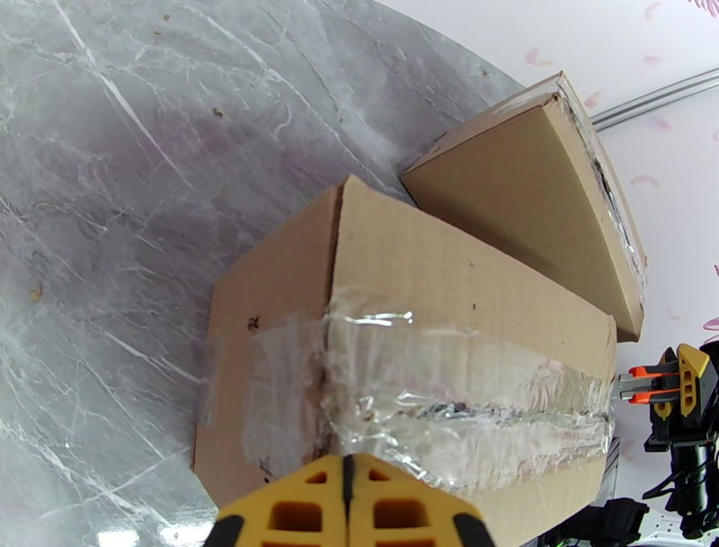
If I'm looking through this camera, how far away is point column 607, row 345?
8.0 inches
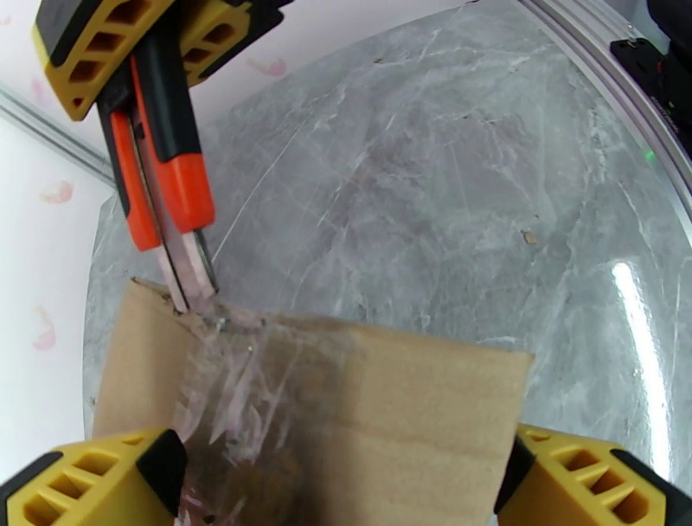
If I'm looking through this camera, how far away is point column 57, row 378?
14.6 inches
